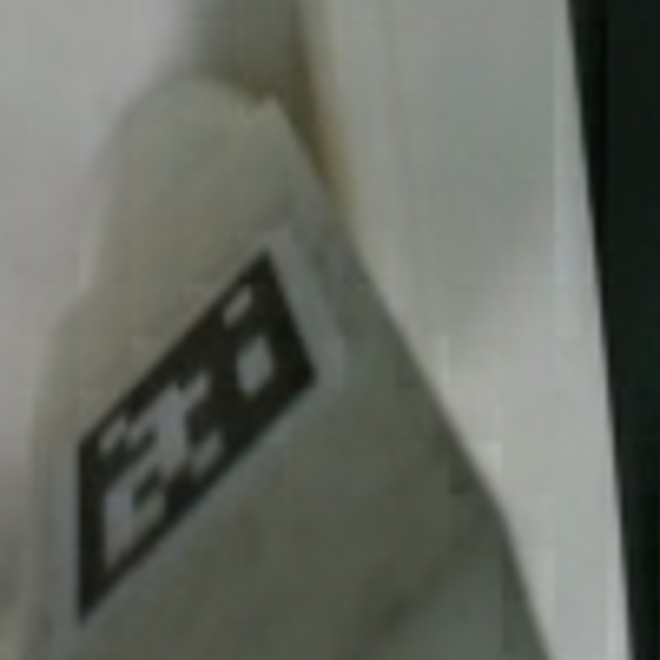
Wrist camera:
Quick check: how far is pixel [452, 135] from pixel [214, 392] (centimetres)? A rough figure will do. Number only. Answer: 5
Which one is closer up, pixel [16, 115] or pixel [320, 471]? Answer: pixel [320, 471]
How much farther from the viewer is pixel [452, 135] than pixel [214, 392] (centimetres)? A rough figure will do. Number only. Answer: 4
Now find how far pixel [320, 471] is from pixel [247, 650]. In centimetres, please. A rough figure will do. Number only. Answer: 1
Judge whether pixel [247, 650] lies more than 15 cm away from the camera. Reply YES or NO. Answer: NO.
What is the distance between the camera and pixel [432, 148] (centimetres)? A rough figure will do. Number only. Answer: 12
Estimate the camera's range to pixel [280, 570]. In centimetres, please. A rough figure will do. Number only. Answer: 7
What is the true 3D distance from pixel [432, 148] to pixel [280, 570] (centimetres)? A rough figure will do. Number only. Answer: 6
